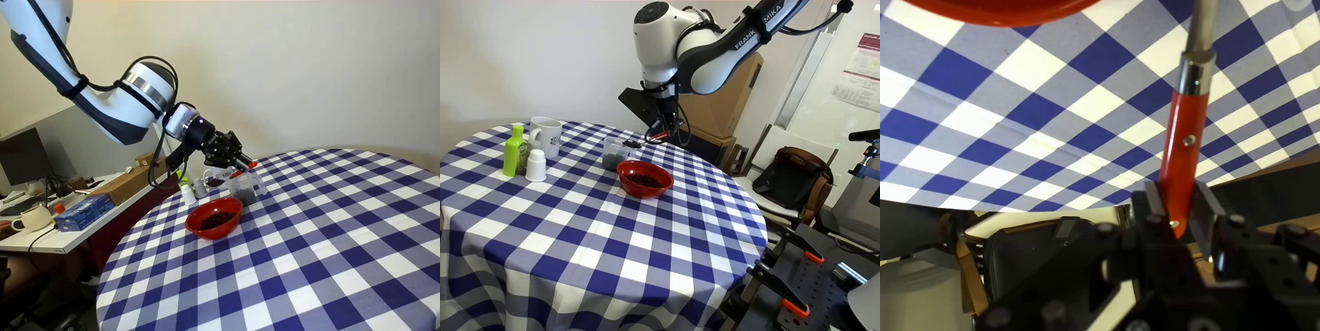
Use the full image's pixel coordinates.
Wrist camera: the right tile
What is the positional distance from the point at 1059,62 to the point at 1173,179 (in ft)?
0.583

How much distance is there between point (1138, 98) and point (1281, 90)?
0.549 feet

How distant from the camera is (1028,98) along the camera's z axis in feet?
1.039

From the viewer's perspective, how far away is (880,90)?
0.280 metres

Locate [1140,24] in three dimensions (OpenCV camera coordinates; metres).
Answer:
(0.032, -0.111, 0.265)

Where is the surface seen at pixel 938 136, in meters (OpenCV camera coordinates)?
(-0.161, -0.029, 0.341)

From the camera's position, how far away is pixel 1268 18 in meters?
0.279

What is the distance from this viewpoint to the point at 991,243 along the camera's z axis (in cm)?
102.5

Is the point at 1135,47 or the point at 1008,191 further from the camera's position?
the point at 1008,191

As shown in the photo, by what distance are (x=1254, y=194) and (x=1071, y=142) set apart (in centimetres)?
80.5

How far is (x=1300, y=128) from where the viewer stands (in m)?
0.454

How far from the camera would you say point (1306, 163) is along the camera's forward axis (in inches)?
39.88

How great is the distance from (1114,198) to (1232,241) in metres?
0.449

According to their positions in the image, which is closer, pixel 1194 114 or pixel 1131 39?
pixel 1194 114

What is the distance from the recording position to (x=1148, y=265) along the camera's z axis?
0.324ft

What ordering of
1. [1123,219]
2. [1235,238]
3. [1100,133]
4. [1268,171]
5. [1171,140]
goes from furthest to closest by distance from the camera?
[1123,219]
[1268,171]
[1100,133]
[1171,140]
[1235,238]

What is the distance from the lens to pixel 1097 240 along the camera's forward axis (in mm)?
113

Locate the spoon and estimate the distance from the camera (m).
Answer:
(1184, 138), 0.137 m
